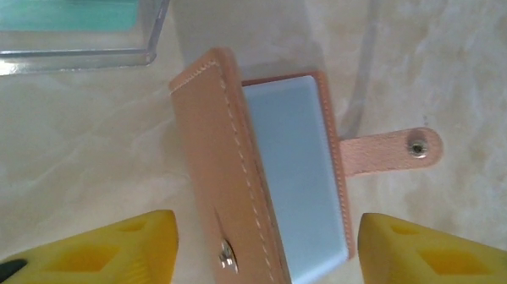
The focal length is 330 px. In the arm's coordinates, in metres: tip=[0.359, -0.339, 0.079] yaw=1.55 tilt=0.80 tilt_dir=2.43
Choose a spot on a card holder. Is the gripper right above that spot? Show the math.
Card holder: pixel (279, 134)
Spot straight below the gripper: (268, 228)
Offset right in the picture ≈ 0.035 m
Offset up in the picture ≈ 0.030 m
Picture right, in the arm's axes = (cos(yaw), sin(yaw)) = (cos(1.55), sin(1.55)) = (0.021, 1.000)
Picture up, in the arm's axes = (-sin(yaw), cos(yaw)) = (-1.000, 0.021)
Move = offset right × picture right + offset up × picture up = 0.035 × (0.021, 1.000) + 0.030 × (-1.000, 0.021) = (-0.029, 0.036) m
Goal = tip + move = (0.359, -0.339) + (-0.029, 0.036) = (0.330, -0.303) m
Length of the move = √((-0.029)² + 0.036²) = 0.046 m
Lined up (within 0.02 m)? 0.046 ≥ 0.02, so no
